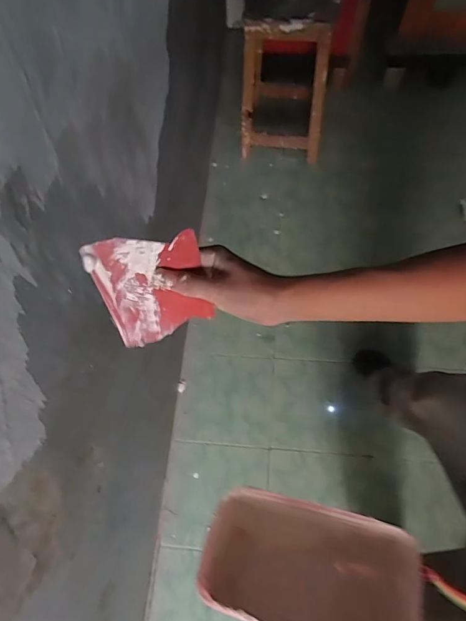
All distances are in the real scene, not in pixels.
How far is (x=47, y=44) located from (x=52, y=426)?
0.47 m

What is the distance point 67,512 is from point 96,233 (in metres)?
0.42

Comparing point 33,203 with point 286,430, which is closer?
point 33,203

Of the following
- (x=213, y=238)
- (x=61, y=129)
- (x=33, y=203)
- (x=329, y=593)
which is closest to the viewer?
(x=329, y=593)

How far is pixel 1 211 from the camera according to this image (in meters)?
0.42

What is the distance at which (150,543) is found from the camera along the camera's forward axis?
107.8 cm

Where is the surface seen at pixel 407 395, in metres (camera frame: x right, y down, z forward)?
(0.349, 0.174, 0.805)

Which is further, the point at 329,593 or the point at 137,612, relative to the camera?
the point at 137,612

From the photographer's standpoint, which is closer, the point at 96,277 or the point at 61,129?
the point at 96,277

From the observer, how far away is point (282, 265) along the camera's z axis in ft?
5.01

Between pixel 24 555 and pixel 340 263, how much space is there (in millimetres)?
1370

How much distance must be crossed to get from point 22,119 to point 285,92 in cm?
157.6

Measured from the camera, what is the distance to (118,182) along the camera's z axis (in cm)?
74.9

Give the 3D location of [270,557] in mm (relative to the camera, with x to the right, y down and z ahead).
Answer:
(40, 263, 403)

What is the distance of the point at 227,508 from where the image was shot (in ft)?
1.31

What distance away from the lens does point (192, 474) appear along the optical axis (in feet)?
3.82

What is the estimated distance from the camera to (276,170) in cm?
168.1

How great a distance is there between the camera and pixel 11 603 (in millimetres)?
427

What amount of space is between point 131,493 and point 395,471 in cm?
74.8

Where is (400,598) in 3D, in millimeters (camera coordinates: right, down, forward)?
(158, 271, 357)

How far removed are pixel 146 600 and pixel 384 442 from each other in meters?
0.81

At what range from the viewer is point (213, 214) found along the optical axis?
1589 mm

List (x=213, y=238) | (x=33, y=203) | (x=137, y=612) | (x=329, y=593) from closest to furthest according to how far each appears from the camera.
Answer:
1. (x=329, y=593)
2. (x=33, y=203)
3. (x=137, y=612)
4. (x=213, y=238)
